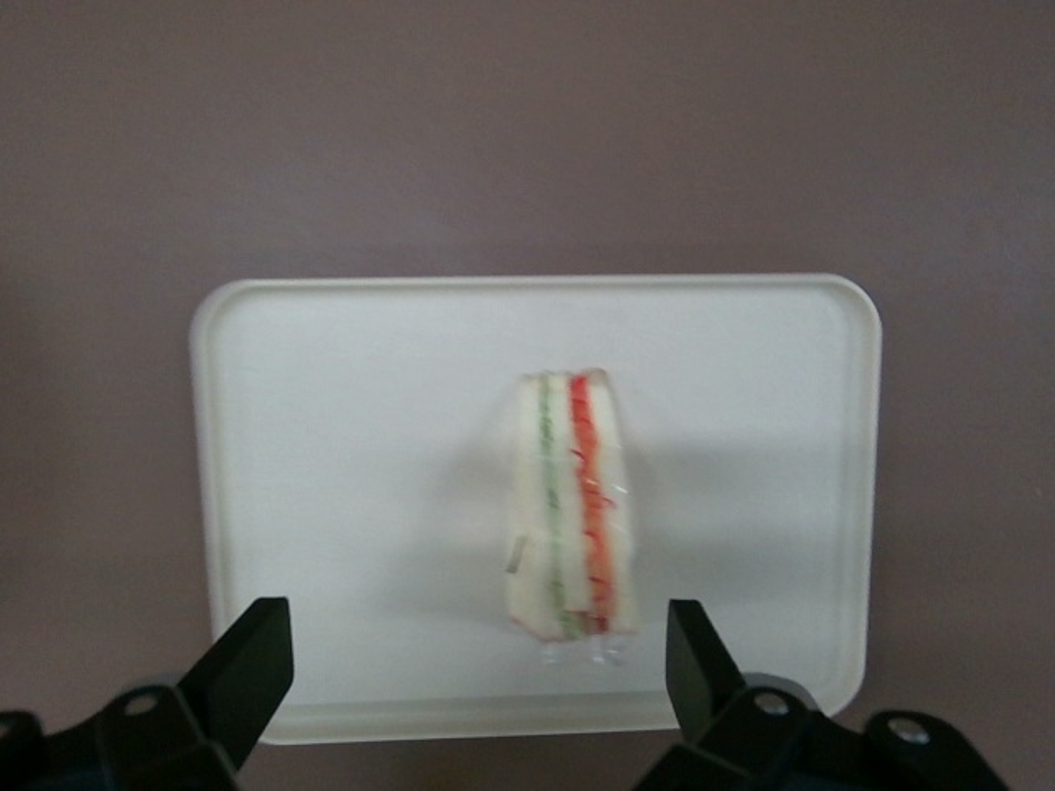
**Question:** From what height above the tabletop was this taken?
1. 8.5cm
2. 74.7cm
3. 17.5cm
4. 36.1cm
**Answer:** 4. 36.1cm

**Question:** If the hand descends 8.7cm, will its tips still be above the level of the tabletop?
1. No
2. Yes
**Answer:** 2. Yes

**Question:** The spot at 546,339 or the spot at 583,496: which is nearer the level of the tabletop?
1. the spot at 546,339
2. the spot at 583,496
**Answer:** 1. the spot at 546,339

